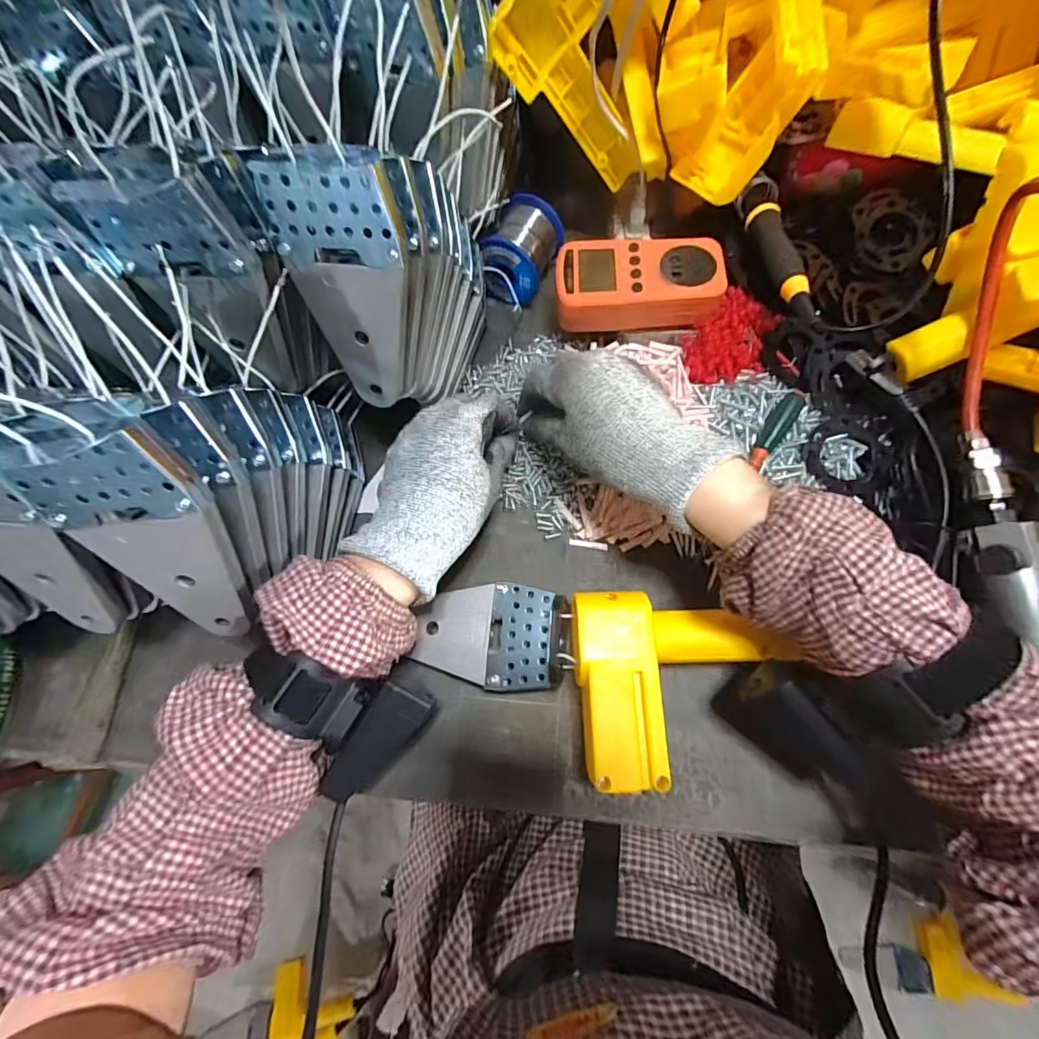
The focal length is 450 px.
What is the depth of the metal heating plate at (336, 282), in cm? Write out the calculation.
Opposite edges: (308, 147), (394, 404)
Actual size ≈ 15.6 cm
Size in the image = sqrt((394 - 308)^2 + (404 - 147)^2) = 271 px
Distance from the camera = focal length * actual size / size in the image = 450 * 15.6 / 271 = 25.9 cm
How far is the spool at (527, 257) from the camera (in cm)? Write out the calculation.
Opposite edges: (544, 200), (491, 299)
Actual size ≈ 10.1 cm
Size in the image = sqrt((544 - 491)^2 + (299 - 200)^2) = 112 px
Distance from the camera = focal length * actual size / size in the image = 450 * 10.1 / 112 = 40.6 cm
